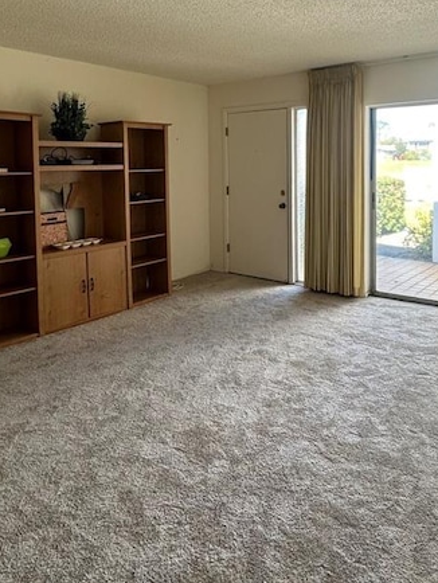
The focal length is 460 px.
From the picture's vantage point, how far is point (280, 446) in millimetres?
2482

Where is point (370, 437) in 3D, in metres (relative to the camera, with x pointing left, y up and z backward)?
(-0.80, -0.71, -2.50)

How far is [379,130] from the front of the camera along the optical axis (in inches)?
174

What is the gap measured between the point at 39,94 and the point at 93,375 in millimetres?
2667

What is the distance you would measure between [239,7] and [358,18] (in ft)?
2.81

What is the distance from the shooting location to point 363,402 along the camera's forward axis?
9.25ft

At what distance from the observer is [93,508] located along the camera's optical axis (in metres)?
2.21

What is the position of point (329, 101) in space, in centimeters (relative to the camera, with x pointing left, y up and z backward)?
(-117, 201, -438)

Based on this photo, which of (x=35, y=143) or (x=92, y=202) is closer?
(x=35, y=143)

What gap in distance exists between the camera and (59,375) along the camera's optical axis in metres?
3.48

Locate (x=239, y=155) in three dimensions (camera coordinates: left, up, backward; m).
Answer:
(-0.28, 1.75, -5.54)

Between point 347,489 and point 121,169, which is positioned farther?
point 121,169

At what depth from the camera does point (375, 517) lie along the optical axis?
6.55 feet

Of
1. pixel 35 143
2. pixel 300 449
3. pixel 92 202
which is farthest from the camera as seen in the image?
pixel 92 202

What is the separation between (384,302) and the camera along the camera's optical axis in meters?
4.58

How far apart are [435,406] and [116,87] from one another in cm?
425

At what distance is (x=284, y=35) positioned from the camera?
3.23 m

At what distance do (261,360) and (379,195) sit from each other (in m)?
2.45

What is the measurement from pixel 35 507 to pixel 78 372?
130cm

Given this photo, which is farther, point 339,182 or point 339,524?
point 339,182

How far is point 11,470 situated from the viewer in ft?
8.22

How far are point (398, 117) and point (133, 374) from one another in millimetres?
3641

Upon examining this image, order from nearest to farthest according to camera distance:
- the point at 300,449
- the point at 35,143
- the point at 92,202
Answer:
the point at 300,449 < the point at 35,143 < the point at 92,202
